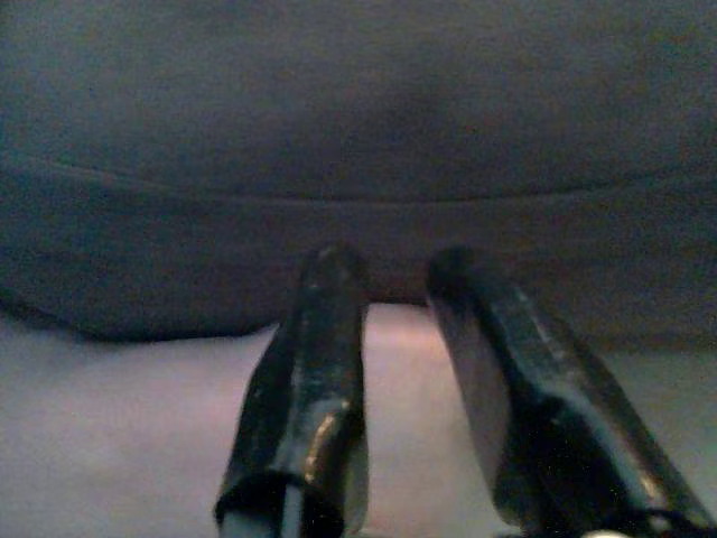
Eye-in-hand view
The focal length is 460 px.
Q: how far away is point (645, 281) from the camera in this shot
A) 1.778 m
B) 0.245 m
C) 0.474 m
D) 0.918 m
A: B)
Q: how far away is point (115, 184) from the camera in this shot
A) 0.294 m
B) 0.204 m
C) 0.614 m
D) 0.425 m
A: B)
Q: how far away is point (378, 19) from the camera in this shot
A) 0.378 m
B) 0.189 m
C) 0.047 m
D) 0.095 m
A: B)
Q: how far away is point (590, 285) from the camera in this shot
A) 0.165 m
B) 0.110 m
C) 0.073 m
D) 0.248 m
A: D)
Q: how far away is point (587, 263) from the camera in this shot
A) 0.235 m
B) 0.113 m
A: A)
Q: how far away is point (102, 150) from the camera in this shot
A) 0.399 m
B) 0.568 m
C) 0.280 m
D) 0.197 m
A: D)
